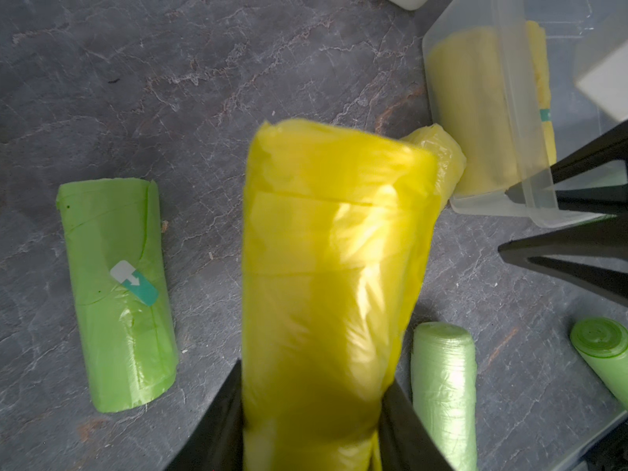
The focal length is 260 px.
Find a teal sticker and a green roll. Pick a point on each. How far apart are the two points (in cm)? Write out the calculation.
Teal sticker: at (123, 272), depth: about 15.1 cm
Green roll: at (110, 210), depth: about 15.2 cm
Difference across the image: about 3.4 cm
Depth difference = 15.2 - 15.1 = 0.1 cm
Total distance = sqrt(difference across the image^2 + depth difference^2) = sqrt(3.4^2 + 0.1^2) = 3.4 cm
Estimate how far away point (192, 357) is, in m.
0.204
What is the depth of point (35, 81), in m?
0.178
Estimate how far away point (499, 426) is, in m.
0.289
